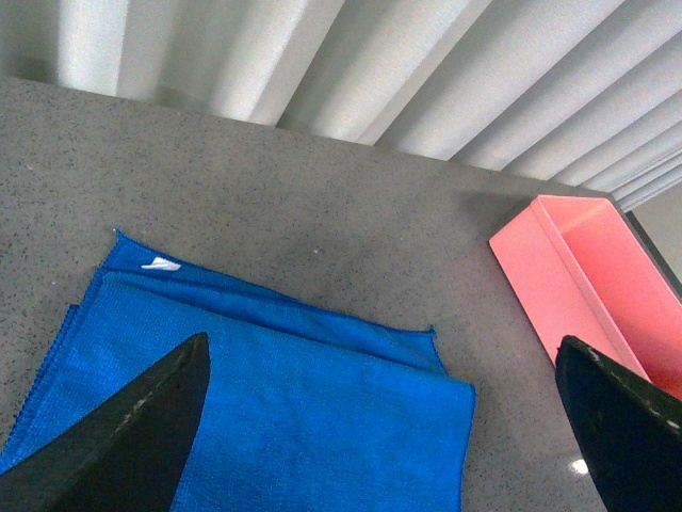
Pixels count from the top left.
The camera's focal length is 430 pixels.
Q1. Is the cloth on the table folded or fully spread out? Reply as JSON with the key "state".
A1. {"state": "folded"}

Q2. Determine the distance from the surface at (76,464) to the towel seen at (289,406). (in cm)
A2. roughly 29.7 cm

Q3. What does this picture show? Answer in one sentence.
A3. A folded blue cloth lies on a dark grey surface next to a pinkish-red open container, with a pale ridged or curtain-like backdrop behind and black gripper fingers at the lower edges.

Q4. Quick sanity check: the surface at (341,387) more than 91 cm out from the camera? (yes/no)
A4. no

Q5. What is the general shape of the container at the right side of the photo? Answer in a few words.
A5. Rectangular and box-like

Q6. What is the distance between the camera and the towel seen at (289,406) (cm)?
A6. roughly 34.4 cm

